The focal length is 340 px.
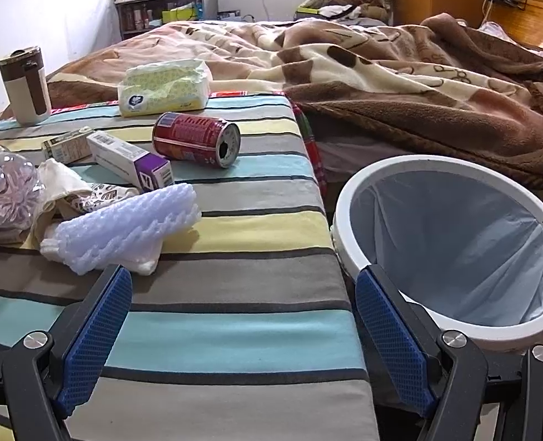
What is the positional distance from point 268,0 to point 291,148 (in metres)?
2.55

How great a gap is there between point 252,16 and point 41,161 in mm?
2575

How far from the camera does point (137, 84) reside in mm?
473

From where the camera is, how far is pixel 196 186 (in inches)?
12.75

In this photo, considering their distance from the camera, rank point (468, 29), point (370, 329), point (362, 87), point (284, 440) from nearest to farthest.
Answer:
point (370, 329) < point (284, 440) < point (362, 87) < point (468, 29)

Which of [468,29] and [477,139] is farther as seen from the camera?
[468,29]

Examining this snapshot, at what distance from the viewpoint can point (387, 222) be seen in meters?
0.37

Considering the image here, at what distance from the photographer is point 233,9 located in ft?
7.81

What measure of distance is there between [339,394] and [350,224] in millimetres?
137

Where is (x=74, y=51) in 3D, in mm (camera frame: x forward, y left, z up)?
(1646, 1194, 1013)

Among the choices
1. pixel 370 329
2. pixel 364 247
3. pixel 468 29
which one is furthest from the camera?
pixel 468 29

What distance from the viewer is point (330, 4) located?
216.4cm

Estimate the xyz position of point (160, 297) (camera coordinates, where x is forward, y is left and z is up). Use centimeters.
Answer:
(22.0, 7.4, -5.3)

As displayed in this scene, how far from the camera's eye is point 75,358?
0.07 m

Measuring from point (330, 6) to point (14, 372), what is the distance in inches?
104.54

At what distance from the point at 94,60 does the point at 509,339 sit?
106.1 centimetres

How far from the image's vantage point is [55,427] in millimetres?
47

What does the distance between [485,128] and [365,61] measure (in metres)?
0.34

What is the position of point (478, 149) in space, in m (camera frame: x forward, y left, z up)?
(0.567, -0.405, 0.125)

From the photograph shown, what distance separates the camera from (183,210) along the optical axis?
25.0 cm

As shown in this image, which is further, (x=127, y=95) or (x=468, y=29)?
(x=468, y=29)

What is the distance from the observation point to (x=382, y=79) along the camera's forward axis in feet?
2.38

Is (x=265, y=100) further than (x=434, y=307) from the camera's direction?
Yes
